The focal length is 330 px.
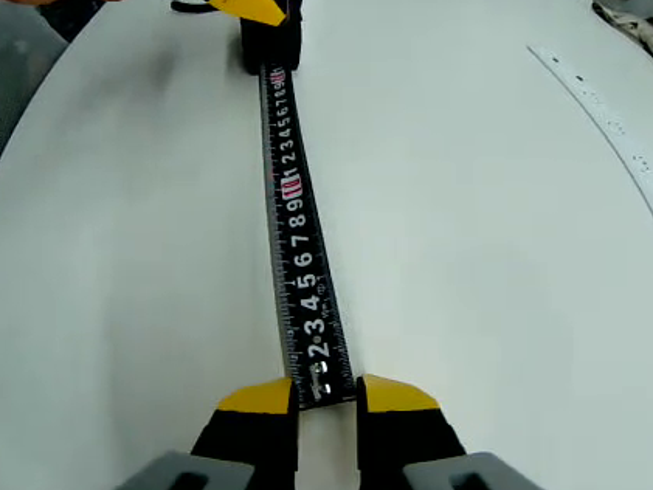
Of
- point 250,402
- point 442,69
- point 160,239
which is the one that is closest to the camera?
point 250,402

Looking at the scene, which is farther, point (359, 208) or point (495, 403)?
point (359, 208)

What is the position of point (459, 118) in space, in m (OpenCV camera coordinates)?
(0.093, -0.087, 0.203)

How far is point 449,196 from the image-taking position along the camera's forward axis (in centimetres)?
17.4

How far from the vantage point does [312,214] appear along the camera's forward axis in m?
0.15

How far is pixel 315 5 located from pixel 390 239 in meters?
0.29

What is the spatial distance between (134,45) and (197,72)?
13.3 cm

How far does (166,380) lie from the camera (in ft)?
0.43

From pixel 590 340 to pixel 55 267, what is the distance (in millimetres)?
319

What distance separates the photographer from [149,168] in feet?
0.60

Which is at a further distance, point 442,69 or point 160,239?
point 442,69

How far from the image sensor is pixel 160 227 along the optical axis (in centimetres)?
16.6

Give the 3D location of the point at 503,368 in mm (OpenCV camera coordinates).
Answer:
(84, 60, 133)

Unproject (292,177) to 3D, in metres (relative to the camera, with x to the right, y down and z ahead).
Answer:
(-0.017, -0.034, 0.163)

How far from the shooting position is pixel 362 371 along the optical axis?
0.443 feet

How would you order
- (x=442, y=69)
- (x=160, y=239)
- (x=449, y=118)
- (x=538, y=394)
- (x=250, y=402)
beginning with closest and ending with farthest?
(x=250, y=402)
(x=538, y=394)
(x=160, y=239)
(x=449, y=118)
(x=442, y=69)

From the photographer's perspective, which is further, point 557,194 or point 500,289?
point 557,194

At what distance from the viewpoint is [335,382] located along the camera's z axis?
11.3 centimetres

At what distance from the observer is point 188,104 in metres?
0.21

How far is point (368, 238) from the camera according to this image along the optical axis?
16.3cm

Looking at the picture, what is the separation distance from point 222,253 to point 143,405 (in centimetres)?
8.7

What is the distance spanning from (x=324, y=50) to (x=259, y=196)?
0.15 metres

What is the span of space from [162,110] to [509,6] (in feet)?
1.55
